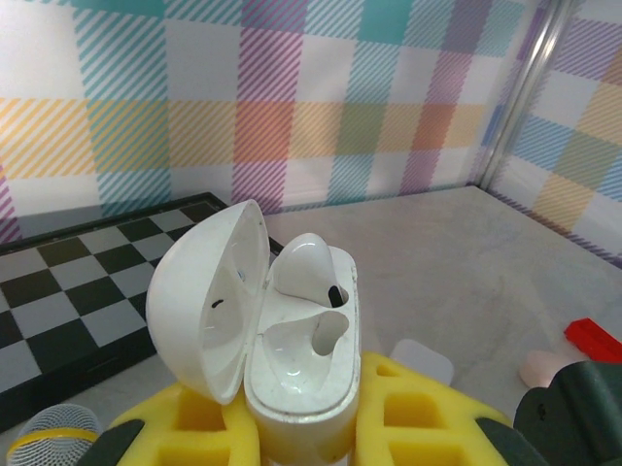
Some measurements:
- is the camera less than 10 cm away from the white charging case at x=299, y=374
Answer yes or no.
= yes
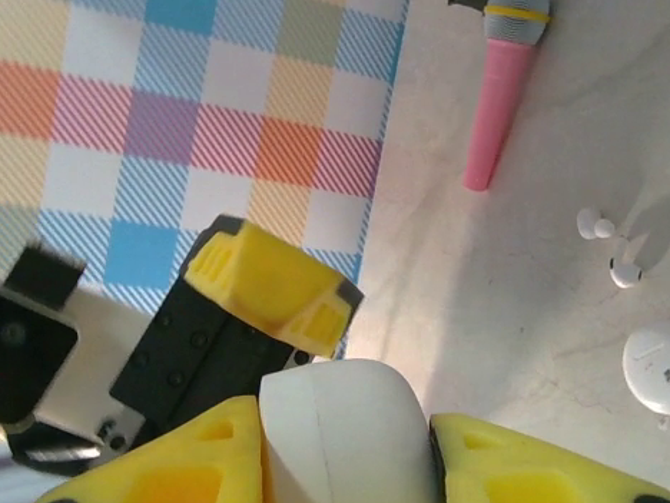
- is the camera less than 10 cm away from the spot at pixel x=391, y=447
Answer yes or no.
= yes
